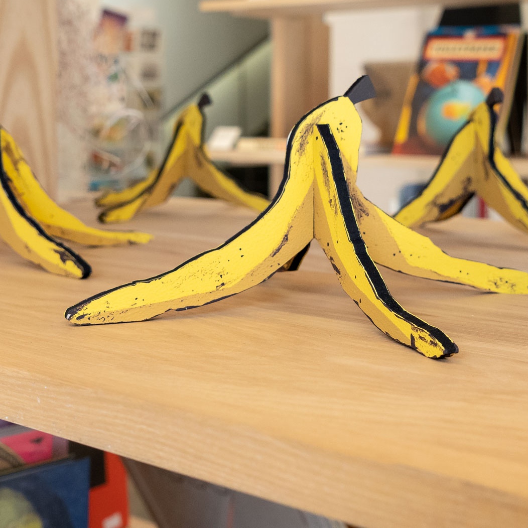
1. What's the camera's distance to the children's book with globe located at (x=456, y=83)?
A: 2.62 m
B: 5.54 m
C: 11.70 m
A
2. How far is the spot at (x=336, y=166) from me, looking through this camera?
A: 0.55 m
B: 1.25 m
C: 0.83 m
B
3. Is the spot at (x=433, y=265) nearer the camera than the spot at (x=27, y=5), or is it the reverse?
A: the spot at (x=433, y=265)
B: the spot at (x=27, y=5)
A
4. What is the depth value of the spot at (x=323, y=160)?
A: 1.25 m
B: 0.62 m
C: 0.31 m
A
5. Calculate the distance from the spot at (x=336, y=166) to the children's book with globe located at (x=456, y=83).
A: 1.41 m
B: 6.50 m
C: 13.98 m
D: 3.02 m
A
